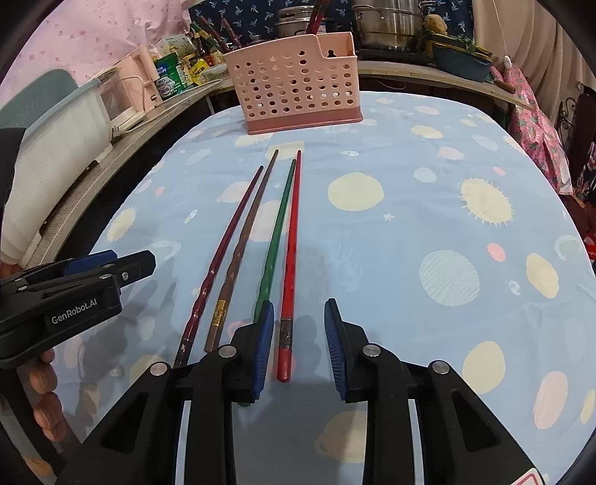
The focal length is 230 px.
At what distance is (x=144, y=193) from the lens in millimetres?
293

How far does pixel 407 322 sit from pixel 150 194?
0.356 metres

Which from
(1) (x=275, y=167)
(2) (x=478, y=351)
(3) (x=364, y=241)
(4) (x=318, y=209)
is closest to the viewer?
(2) (x=478, y=351)

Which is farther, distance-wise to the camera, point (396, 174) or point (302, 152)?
point (302, 152)

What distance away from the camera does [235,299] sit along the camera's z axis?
160 mm

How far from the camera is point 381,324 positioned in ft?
0.430

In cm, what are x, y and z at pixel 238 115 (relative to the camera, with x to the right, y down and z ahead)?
(-13.1, -29.0, 42.2)

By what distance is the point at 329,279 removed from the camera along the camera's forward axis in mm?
157

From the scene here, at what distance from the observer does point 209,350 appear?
136 millimetres

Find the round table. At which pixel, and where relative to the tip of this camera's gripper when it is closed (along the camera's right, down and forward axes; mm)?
[447,194], offset (139, -90, 53)

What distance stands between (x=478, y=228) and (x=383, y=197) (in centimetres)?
9.2

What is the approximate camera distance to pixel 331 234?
18.0 cm

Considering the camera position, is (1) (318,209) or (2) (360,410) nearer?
(2) (360,410)

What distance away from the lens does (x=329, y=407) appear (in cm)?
10.7

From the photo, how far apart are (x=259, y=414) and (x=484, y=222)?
0.749 feet

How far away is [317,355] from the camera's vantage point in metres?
0.127

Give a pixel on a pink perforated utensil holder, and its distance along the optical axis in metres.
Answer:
[298,82], 0.257 metres

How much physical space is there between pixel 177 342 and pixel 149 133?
16.58 inches

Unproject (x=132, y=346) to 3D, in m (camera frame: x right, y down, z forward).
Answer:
(-0.144, 0.083, 0.147)
